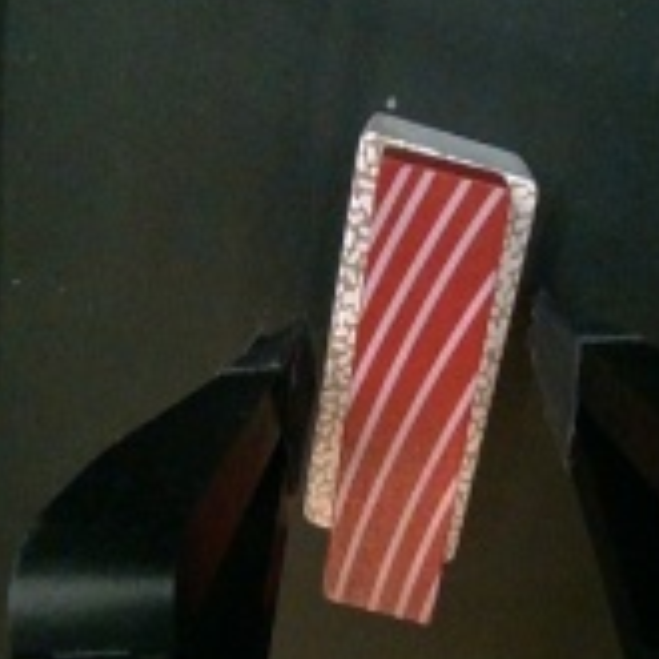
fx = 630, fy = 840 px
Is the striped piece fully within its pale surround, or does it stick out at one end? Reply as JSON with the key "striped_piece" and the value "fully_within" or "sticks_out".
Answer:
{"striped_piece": "sticks_out"}
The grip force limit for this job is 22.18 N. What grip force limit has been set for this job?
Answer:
The grip force limit is 22.18 N.
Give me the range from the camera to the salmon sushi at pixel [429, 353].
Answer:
The camera is 5.3 inches from the salmon sushi at pixel [429, 353].
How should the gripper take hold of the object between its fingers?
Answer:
Close the fingers gently on its two long sides, keeping it lined up so it doesn't twist or slip.
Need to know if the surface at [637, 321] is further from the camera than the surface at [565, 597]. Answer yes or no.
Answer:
No.
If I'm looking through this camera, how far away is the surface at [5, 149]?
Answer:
6.5 inches or so.
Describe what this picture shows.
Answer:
A red block with pale curved stripes and a textured, light-coloured surround, looking like a piece of salmon sushi, sits between two black gripper fingers against a dark background.
